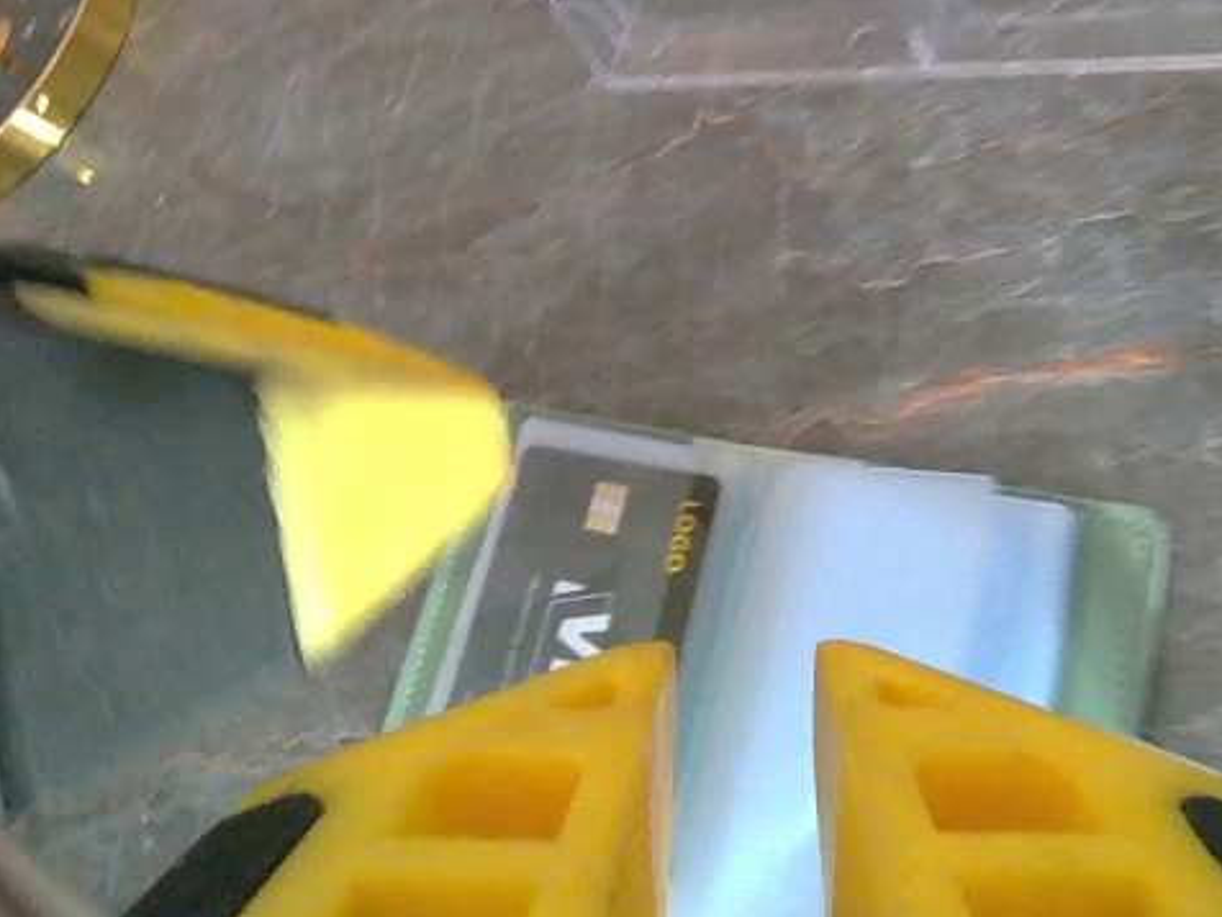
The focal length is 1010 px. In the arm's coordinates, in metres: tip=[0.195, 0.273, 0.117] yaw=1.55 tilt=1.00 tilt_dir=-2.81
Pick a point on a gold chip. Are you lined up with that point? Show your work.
Gold chip: pixel (609, 504)
Spot straight below the gripper: (1034, 742)
Gap right in the picture ≈ -0.086 m
Gap up in the picture ≈ 0.051 m
Picture right, in the arm's axes = (cos(yaw), sin(yaw)) = (cos(1.55), sin(1.55)) = (0.021, 1.000)
Picture up, in the arm's axes = (-sin(yaw), cos(yaw)) = (-1.000, 0.021)
Move = gap right * picture right + gap up * picture up = -0.086 * (0.021, 1.000) + 0.051 * (-1.000, 0.021) = (-0.053, -0.085) m
Goal = tip + move = (0.195, 0.273) + (-0.053, -0.085) = (0.142, 0.188) m
Distance to move = sqrt((-0.053)^2 + (-0.085)^2) = 0.100 m
Lined up (within 0.02 m)? 0.100 >= 0.02, so no
